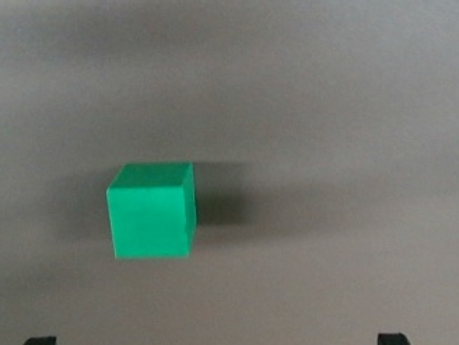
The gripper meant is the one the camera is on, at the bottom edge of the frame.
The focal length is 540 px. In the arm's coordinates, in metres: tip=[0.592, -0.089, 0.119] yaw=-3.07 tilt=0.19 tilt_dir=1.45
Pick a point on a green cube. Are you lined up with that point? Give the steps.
Green cube: at (151, 209)
Where the gripper would land: (238, 194)
Offset right in the picture ≈ -0.038 m
Offset up in the picture ≈ 0.007 m (measured in the arm's xy plane; from this camera angle, the point appears below the landing spot)
Picture right, in the arm's axes = (cos(yaw), sin(yaw)) = (cos(-3.07), sin(-3.07)) = (-0.997, -0.072)
Picture up, in the arm's axes = (-sin(yaw), cos(yaw)) = (0.072, -0.997)
Move = offset right × picture right + offset up × picture up = -0.038 × (-0.997, -0.072) + 0.007 × (0.072, -0.997) = (0.038, -0.004) m
Target = tip + move = (0.592, -0.089) + (0.038, -0.004) = (0.630, -0.093) m
Length of the move = √(0.038² + (-0.004)²) = 0.038 m
Lined up (within 0.02 m)? 0.038 ≥ 0.02, so no
